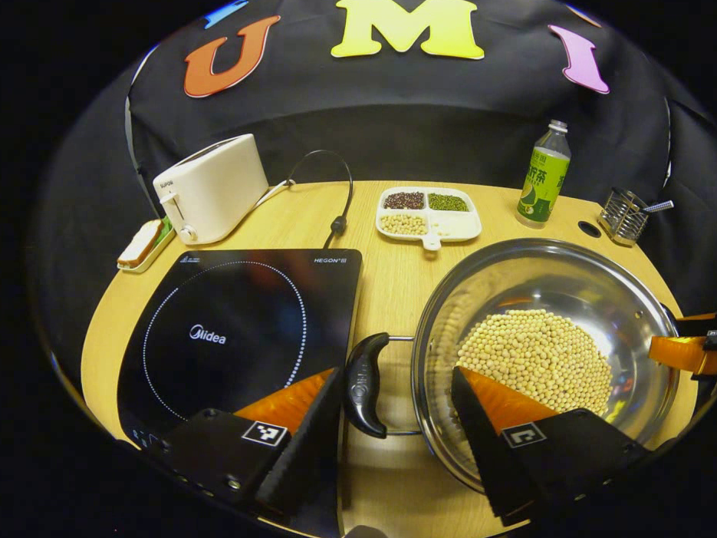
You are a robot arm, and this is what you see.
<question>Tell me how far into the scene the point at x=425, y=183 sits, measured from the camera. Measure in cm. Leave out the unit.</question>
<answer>45.3</answer>
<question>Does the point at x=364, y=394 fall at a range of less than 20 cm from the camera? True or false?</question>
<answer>True.</answer>
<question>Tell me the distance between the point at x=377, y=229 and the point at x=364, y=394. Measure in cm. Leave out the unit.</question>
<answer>25.0</answer>
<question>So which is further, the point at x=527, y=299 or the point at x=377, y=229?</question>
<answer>point at x=377, y=229</answer>
